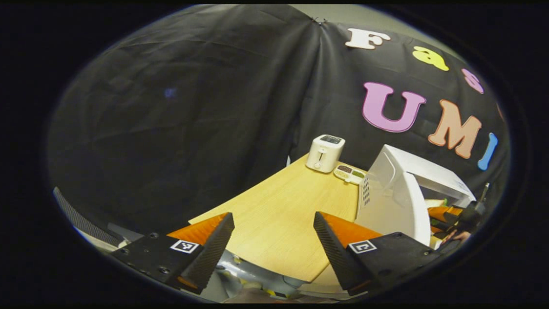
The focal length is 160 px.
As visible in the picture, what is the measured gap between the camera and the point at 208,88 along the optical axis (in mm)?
430

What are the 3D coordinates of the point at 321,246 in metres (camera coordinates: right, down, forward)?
(0.102, 0.229, 0.277)

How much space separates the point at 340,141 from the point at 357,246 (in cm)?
63.6

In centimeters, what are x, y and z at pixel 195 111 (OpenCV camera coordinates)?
(-25.4, -15.7, 43.6)

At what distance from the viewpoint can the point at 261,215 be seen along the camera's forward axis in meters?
0.347

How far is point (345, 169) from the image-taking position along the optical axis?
0.652 metres

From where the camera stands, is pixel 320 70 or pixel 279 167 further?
pixel 279 167

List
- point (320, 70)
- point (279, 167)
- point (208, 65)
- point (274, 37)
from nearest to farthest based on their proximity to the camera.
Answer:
point (208, 65) → point (274, 37) → point (320, 70) → point (279, 167)

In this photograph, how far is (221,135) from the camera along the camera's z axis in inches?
21.65

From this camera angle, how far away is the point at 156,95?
1.045 feet

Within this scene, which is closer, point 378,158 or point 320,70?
point 378,158

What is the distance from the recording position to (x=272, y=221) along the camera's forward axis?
0.335 meters

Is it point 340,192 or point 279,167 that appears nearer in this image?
point 340,192

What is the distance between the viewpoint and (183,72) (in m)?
0.344

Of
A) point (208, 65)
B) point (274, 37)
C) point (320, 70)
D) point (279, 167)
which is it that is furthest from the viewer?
point (279, 167)

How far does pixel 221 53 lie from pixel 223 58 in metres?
0.025

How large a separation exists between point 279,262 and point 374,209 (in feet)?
0.860

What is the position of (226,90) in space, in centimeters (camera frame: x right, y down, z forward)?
(-16.5, -24.8, 47.7)

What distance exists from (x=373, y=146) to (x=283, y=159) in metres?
0.512

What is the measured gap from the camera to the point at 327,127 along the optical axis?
0.765 metres

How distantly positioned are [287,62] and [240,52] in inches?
10.00

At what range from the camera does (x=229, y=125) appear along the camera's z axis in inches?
21.86

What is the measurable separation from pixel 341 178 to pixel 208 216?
1.680 feet
